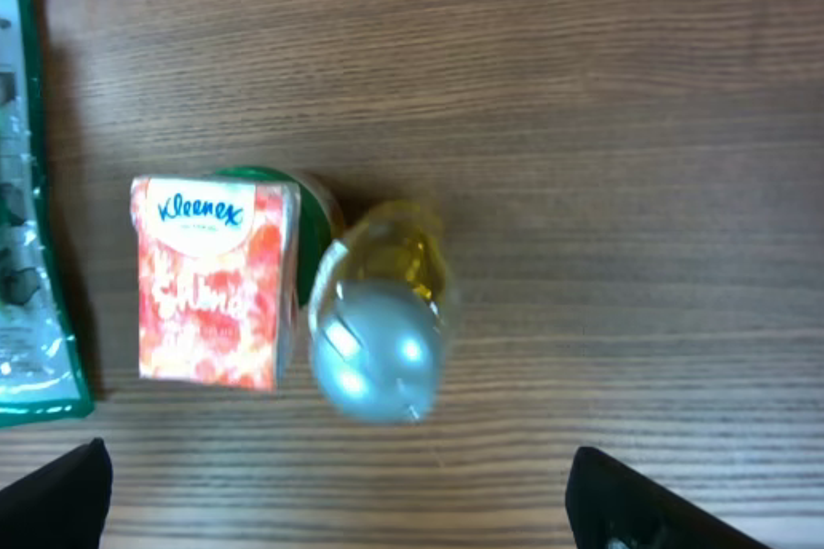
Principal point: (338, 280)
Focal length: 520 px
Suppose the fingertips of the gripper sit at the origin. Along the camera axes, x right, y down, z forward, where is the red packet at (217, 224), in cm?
(-4.0, -5.4, 7.8)
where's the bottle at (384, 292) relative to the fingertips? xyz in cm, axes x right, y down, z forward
(1.1, -3.2, 2.7)
